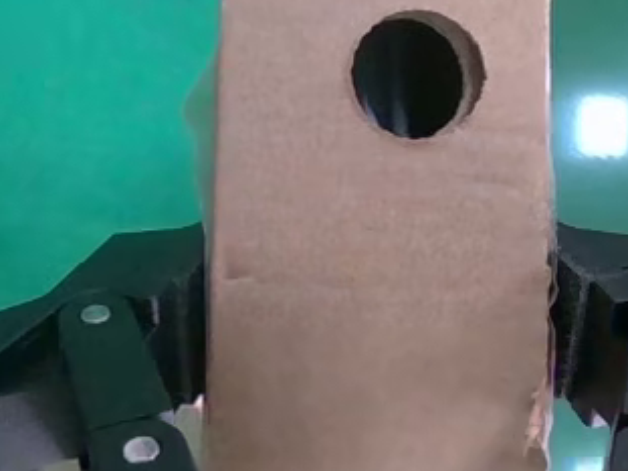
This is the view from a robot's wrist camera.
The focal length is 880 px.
lens-to-spot at pixel column 160, row 81 distance:
602mm.
the spot at pixel column 5, row 63 ↔ the spot at pixel column 481, row 186 distance:
501mm.
3D distance between the spot at pixel column 160, row 55 and the spot at pixel column 421, row 306:
508mm.
camera-to-spot at pixel column 481, row 186 distance:
129mm.
range the spot at pixel column 160, row 81 to the spot at pixel column 77, row 221:
110mm.
farther target (the spot at pixel column 421, row 306, the spot at pixel column 77, row 221):
The spot at pixel column 77, row 221.
